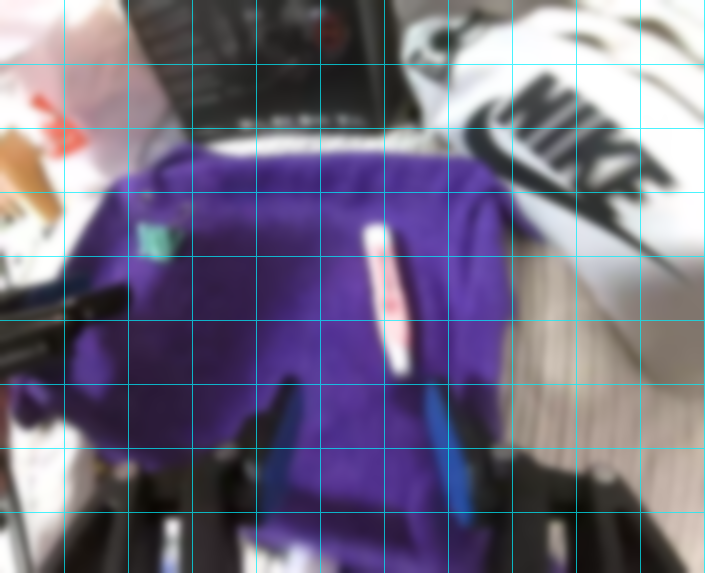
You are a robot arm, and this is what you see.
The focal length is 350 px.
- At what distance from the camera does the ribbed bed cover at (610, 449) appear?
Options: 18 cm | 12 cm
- 12 cm
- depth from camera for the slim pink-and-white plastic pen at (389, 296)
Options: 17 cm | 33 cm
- 17 cm
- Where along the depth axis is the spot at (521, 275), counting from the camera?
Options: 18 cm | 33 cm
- 18 cm
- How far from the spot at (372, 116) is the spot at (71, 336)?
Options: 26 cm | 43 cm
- 26 cm
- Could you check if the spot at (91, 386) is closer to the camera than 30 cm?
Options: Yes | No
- Yes
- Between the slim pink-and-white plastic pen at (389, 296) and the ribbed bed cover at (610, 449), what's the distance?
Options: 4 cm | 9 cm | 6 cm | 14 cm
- 14 cm
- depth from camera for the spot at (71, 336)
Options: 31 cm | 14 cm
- 14 cm
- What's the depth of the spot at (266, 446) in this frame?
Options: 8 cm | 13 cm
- 8 cm
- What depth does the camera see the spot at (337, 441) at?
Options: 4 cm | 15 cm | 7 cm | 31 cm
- 15 cm
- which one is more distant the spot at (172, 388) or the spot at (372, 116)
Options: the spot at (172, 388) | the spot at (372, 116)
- the spot at (372, 116)
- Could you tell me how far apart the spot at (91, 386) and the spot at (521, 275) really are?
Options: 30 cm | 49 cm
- 30 cm
